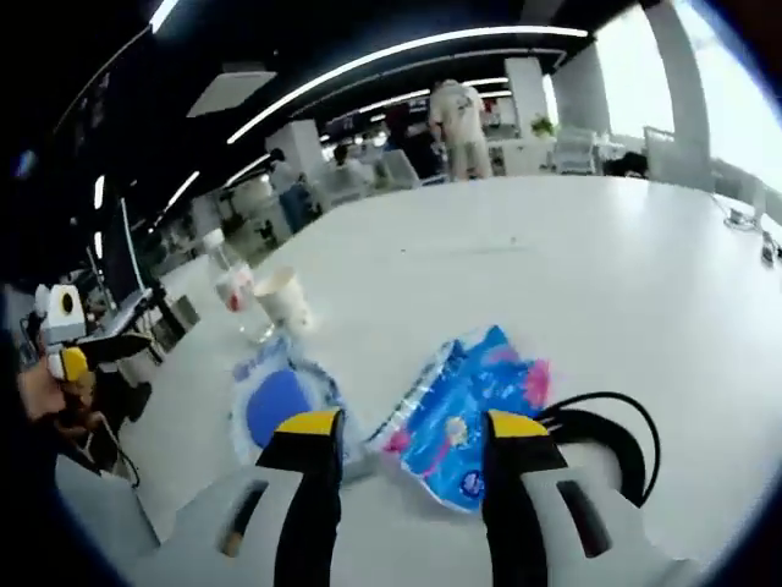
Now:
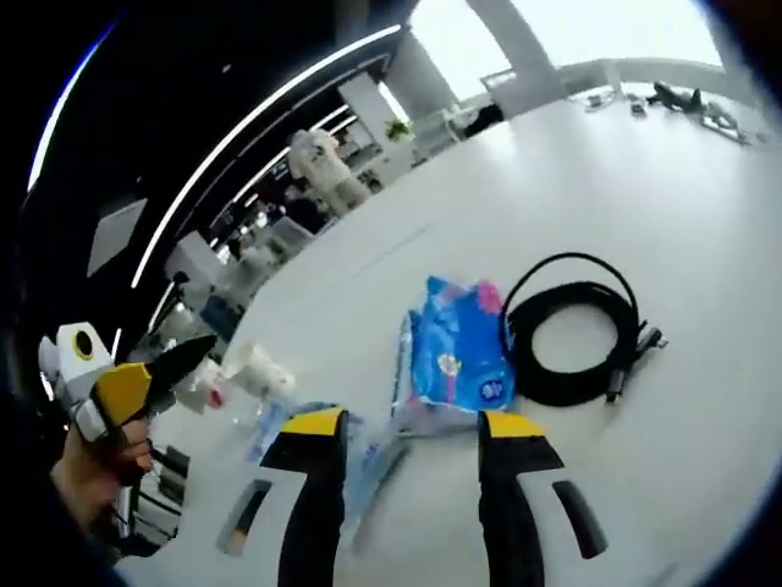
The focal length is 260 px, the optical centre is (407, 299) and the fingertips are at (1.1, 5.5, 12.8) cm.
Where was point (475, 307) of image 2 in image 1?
[520, 382]
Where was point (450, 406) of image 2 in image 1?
[423, 485]
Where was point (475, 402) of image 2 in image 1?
[451, 489]
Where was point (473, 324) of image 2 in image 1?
[505, 400]
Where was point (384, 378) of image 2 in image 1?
[394, 388]
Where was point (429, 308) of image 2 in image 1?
[475, 358]
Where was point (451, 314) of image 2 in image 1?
[491, 377]
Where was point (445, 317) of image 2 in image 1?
[484, 377]
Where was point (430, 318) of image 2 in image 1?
[469, 371]
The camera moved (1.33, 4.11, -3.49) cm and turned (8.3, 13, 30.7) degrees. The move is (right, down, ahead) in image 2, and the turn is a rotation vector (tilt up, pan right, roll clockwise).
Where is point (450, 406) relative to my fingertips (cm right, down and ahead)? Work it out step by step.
In image 1: (423, 485)
Lens distortion: too large to triangulate
Depth by eye ≈ 14.1 cm
Right of the camera ≈ 2.5 cm
Down from the camera ≈ 6.2 cm
From the fingertips = (right, down, depth) - fingertips = (2.5, 6.2, 14.1) - (1.1, 5.5, 12.8) = (1.4, 0.7, 1.3) cm
Between the fingers? maybe
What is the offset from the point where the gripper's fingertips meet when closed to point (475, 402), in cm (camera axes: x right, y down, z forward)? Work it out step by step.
In image 1: (451, 489)
Lens distortion: too large to triangulate
Depth by eye ≈ 15.7 cm
Right of the camera ≈ 4.5 cm
Down from the camera ≈ 6.8 cm
From the fingertips = (right, down, depth) - fingertips = (4.5, 6.8, 15.7) - (1.1, 5.5, 12.8) = (3.4, 1.3, 2.9) cm
Between the fingers? no
